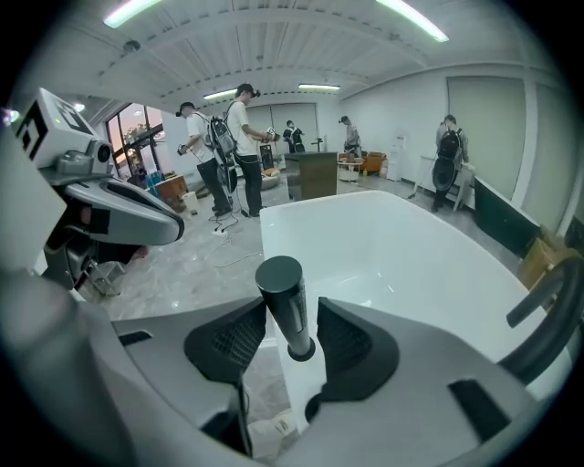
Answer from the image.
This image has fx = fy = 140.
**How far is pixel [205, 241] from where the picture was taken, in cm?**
154.0 cm

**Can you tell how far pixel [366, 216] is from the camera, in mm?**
738 mm

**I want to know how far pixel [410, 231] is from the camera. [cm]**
56.8 cm

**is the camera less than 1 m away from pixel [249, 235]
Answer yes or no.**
No

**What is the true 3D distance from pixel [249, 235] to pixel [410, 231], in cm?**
145.9 cm

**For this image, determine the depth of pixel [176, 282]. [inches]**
40.0 in

